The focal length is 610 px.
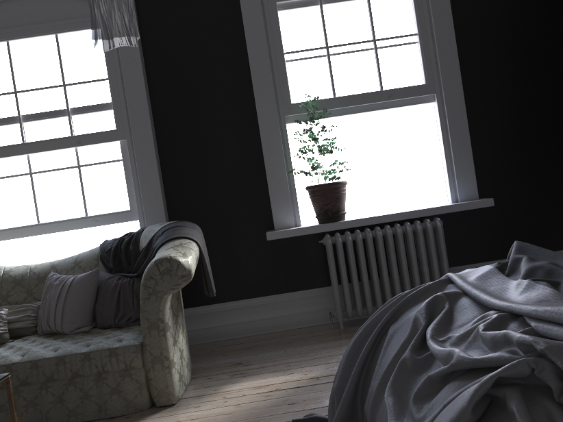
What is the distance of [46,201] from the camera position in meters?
5.48

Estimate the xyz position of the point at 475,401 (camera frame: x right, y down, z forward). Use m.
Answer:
(0.50, 0.49, 1.55)

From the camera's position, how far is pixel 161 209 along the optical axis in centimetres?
537

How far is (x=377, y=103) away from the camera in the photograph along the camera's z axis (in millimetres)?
5422

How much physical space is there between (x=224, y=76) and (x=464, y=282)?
3.49 metres

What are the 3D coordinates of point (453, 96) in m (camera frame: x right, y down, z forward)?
(1.53, -1.01, 5.34)

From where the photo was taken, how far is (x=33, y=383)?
3.88m

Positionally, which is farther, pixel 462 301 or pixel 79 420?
pixel 79 420

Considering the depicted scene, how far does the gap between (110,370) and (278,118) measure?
2.60m

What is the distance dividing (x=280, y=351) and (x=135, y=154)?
83.6 inches

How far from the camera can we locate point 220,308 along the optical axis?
5508mm

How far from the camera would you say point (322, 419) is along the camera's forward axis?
120 inches

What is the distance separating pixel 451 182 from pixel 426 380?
3.73 m

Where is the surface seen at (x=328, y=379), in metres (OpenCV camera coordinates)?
(0.30, 1.08, 3.89)

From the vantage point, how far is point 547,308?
1.84m

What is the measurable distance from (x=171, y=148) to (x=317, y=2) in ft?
6.05

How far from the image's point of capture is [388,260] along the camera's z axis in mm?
5321

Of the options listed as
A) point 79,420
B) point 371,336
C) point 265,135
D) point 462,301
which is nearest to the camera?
point 462,301

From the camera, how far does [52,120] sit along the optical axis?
541 cm

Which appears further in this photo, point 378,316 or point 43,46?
point 43,46

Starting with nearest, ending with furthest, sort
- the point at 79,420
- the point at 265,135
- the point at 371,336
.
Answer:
1. the point at 371,336
2. the point at 79,420
3. the point at 265,135

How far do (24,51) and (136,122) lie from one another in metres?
1.17

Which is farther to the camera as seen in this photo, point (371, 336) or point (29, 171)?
point (29, 171)
